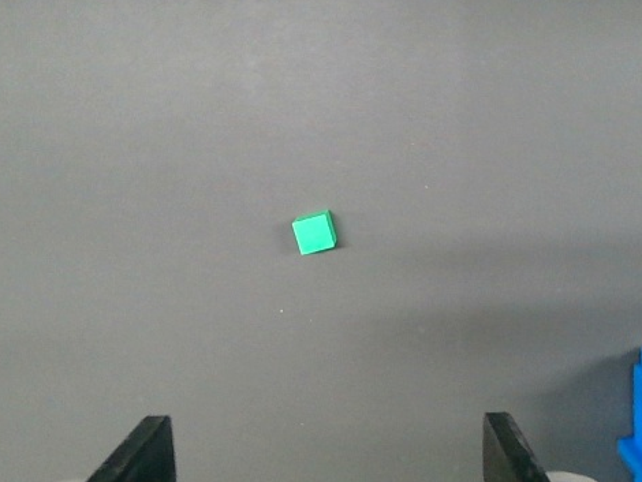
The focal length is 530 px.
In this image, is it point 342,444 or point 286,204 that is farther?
point 342,444

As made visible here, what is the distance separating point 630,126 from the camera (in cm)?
52.3

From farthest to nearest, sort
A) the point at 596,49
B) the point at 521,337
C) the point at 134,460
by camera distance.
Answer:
1. the point at 521,337
2. the point at 596,49
3. the point at 134,460

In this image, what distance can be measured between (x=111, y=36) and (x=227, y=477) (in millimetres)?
522

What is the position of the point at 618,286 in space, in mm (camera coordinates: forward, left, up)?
(559, -329, -50)

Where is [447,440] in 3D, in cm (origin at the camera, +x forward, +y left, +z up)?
(61.8, -15.1, -23.9)

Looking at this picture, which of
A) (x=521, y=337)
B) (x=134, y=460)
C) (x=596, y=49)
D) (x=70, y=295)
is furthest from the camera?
(x=70, y=295)

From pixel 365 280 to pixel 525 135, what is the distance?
9.05 inches

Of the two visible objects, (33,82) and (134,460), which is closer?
(134,460)

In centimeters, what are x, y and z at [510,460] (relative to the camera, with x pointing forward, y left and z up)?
(11.8, -4.4, -5.1)

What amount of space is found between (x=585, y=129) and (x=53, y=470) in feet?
2.447

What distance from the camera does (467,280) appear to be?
0.576 metres

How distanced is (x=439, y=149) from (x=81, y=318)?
1.480 ft

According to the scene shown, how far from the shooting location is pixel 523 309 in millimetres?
576

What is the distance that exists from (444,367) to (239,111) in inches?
14.34

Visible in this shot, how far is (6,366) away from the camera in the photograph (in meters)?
0.658

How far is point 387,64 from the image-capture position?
21.21 inches

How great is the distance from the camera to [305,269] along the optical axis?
0.593 metres

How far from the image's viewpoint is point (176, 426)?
0.651 meters

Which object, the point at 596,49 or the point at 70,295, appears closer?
the point at 596,49

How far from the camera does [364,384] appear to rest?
0.614 metres

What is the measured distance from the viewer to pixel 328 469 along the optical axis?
0.642 metres

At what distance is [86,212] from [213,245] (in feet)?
0.476
